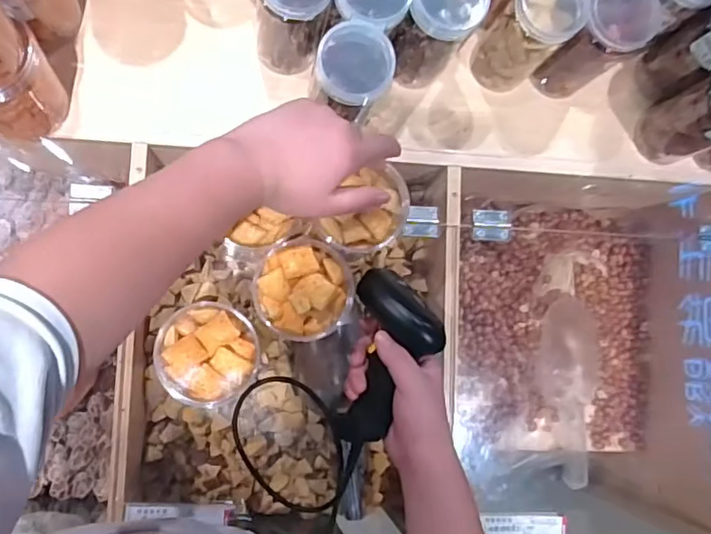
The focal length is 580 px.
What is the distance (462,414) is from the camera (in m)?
0.773

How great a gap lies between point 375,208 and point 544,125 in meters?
0.264

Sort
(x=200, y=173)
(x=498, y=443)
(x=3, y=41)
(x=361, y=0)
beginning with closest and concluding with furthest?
(x=200, y=173) → (x=3, y=41) → (x=361, y=0) → (x=498, y=443)

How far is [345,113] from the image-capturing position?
55.6cm

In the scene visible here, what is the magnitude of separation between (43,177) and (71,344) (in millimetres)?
481

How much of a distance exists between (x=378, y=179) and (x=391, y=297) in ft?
0.348

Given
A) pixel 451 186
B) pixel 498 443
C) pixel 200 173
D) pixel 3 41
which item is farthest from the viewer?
pixel 498 443

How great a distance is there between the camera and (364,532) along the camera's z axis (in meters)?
0.669

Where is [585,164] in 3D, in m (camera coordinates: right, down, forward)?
(0.245, -0.110, 0.655)

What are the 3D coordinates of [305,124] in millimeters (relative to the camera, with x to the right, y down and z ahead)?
(-40, -110, 452)

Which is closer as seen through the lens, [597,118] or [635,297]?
[597,118]

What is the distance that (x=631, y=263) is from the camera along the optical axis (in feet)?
2.694

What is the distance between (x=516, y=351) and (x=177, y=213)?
54.0 cm

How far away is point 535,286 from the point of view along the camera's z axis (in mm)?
800

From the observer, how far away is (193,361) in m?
0.467

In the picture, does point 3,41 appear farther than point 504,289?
No

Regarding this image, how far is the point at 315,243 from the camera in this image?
50.3cm

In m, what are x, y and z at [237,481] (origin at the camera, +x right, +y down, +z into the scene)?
(-0.130, 0.235, 0.626)

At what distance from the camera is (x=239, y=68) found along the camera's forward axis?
0.604 m

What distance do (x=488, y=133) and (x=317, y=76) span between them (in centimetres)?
22.1

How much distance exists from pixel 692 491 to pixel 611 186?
0.383 metres

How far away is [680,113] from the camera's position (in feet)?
2.056

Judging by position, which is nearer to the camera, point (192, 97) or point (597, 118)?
point (192, 97)
